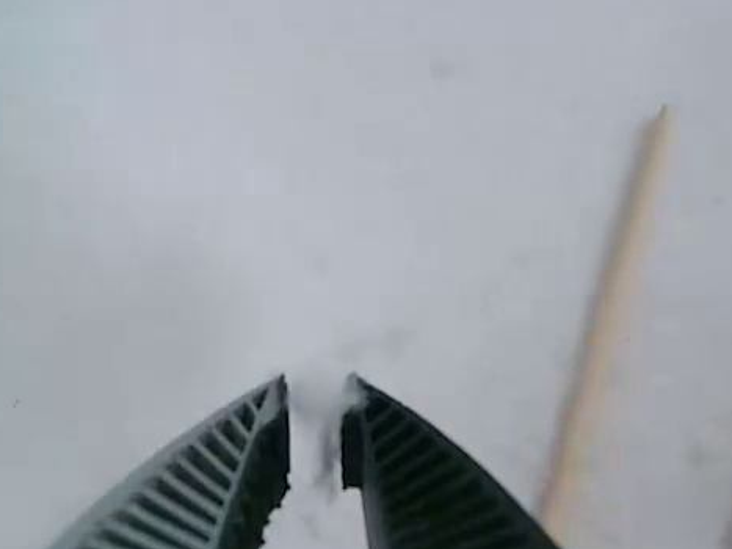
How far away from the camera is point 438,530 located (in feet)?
0.312

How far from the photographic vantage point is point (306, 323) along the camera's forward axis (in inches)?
7.52

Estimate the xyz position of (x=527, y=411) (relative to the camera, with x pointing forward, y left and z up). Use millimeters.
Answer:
(186, -42, -36)

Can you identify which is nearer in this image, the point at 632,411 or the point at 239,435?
the point at 239,435

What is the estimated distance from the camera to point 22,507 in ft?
0.599

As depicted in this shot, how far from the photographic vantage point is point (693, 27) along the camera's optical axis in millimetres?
206

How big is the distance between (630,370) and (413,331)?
0.057 m

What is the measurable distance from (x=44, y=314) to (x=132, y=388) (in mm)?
33

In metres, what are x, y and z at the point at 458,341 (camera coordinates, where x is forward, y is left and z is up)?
(0.190, -0.025, -0.018)

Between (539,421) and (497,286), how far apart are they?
37 mm

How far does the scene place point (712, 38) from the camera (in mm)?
205

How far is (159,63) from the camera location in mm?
206

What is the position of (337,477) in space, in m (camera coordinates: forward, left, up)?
(0.183, 0.007, -0.052)

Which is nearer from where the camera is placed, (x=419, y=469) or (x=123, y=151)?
(x=419, y=469)

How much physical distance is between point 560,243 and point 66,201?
139mm

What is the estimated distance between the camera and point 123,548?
0.088 metres

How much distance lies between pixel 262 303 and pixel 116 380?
0.044 metres

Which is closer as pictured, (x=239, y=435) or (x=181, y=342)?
(x=239, y=435)

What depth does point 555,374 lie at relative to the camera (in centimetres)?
18.8

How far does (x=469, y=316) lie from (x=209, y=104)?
0.314 feet

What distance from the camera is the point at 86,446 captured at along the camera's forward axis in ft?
0.608
